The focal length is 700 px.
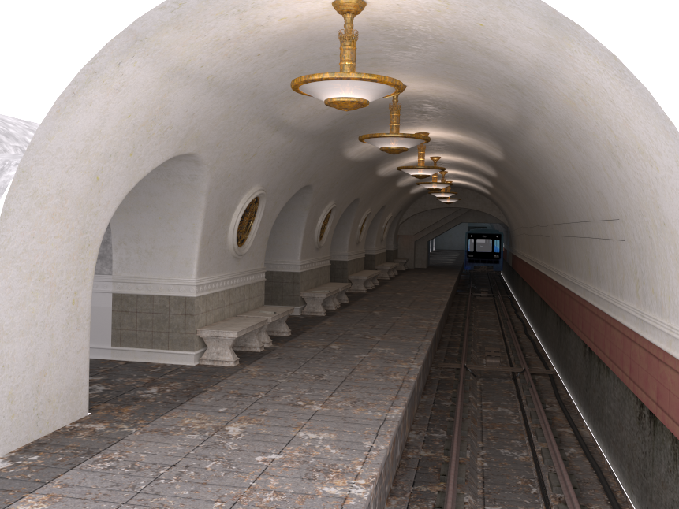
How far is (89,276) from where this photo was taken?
23.4 feet

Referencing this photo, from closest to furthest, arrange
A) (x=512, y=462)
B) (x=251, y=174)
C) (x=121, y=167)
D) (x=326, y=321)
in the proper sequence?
(x=121, y=167), (x=512, y=462), (x=251, y=174), (x=326, y=321)

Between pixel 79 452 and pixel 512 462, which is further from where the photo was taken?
pixel 512 462

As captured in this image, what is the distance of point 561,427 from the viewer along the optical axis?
11.0 meters

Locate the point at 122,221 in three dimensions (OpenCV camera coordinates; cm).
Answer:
(-311, -47, 997)

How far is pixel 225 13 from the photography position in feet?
19.3

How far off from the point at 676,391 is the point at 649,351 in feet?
3.25

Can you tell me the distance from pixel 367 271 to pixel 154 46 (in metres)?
18.6

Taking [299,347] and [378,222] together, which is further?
[378,222]

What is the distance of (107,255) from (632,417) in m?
7.28

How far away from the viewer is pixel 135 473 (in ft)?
18.4

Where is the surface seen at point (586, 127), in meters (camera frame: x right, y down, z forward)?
(2.40, -1.24, 6.81)

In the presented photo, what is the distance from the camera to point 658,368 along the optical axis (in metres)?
6.64

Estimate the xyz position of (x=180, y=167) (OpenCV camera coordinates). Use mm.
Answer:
(-2059, -1132, 9027)

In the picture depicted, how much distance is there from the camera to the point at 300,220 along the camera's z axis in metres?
15.6

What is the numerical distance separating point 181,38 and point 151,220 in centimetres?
434

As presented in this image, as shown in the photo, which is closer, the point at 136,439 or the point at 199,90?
the point at 136,439

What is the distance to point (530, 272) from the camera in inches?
879

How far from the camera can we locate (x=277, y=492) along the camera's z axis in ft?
17.5

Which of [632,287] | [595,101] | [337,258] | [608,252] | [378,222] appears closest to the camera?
[595,101]

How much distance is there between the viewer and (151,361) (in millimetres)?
10052

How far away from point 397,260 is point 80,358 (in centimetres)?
2728

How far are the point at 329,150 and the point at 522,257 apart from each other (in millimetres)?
14811
